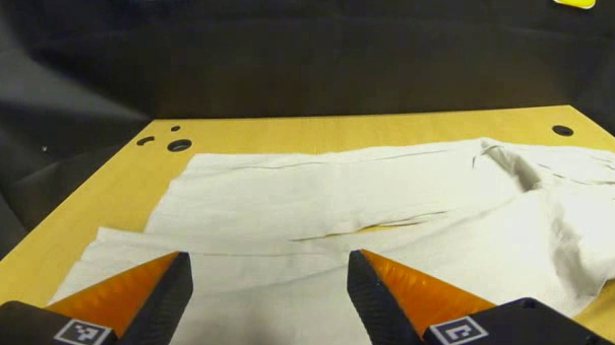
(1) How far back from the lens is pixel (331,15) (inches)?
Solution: 20.5 in.
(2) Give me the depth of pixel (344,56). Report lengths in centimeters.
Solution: 59.3 cm.
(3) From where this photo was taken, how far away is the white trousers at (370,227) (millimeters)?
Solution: 434 mm.
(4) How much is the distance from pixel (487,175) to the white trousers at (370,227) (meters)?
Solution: 0.245 m.
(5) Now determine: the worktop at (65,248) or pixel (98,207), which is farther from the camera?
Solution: Pixel (98,207).
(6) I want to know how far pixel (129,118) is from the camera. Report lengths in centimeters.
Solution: 75.7 cm.
